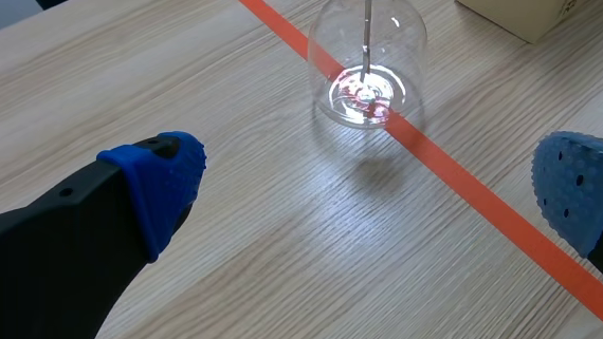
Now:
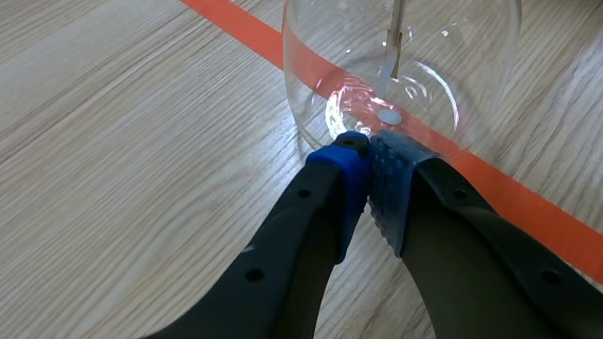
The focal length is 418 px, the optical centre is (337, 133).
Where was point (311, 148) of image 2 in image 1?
[320, 110]
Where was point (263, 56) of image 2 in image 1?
[303, 56]
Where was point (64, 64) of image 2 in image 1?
[190, 49]
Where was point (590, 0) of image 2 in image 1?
[516, 44]
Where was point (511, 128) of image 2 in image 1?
[437, 112]
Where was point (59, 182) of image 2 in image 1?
[184, 109]
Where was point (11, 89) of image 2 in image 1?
[161, 59]
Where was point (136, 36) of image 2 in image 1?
[232, 37]
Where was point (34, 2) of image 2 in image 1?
[175, 11]
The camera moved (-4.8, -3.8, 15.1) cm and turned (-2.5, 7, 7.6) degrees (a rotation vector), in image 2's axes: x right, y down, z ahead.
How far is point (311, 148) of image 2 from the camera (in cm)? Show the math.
In image 1: (320, 110)
Lens distortion: small
Corrected for the turn = (320, 110) rotated by (2.5, -7, -7.6) degrees = (264, 97)
Parallax in y = 97 - 148 = -51 px
Pixels from centre = 97 - 133 = -36 px
Depth = (focal length * move down - pixels from centre * move ahead) / parallax = (418 * (-3.8) - (-36) * 15.1) / (-51) = (-1588.4 - (-543.6)) / (-51) = -1044.8 / (-51) = 20.5 cm
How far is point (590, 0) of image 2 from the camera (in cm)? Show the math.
In image 1: (516, 44)
Lens distortion: small
Corrected for the turn = (516, 44) rotated by (2.5, -7, -7.6) degrees = (446, 10)
Parallax in x = 446 - 590 = -144 px
Pixels from centre = 446 - 337 = 109 px
Depth = (focal length * move right - pixels from centre * move ahead) / parallax = (418 * (-4.8) - 109 * 15.1) / (-144) = (-2006.4 - 1645.9) / (-144) = -3652.3 / (-144) = 25.4 cm
